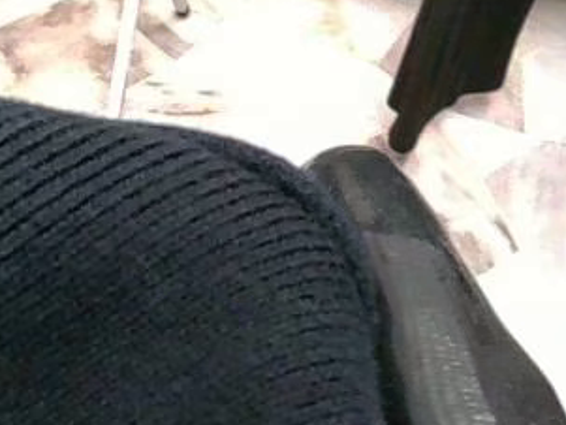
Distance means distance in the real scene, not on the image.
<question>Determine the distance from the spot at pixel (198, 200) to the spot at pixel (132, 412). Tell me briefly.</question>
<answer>Estimated: 1.7 cm.</answer>
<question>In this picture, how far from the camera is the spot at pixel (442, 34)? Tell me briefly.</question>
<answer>About 106.6 cm.</answer>
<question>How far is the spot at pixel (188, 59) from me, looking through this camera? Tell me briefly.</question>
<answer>Approximately 126.3 cm.</answer>
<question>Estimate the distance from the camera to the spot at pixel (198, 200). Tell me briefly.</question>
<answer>5.8 cm.</answer>
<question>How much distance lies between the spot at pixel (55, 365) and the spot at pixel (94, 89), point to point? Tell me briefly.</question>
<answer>Straight line: 117.1 cm.</answer>
